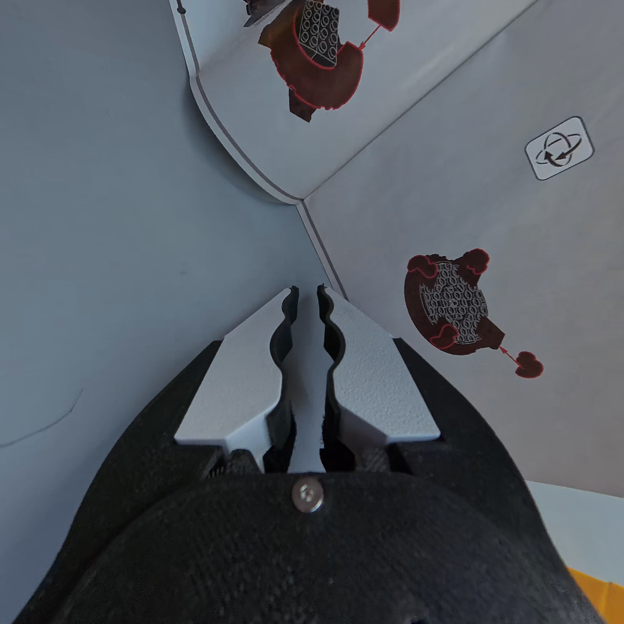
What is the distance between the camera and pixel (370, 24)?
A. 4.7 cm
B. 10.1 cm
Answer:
B
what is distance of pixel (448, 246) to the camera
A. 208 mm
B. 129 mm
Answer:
B
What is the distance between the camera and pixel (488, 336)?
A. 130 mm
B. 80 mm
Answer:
A
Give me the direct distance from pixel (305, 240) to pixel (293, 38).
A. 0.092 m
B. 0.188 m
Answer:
A
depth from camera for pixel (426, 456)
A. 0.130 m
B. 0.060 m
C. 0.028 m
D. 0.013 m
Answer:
B
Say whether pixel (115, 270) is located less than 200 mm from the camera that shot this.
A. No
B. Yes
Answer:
B
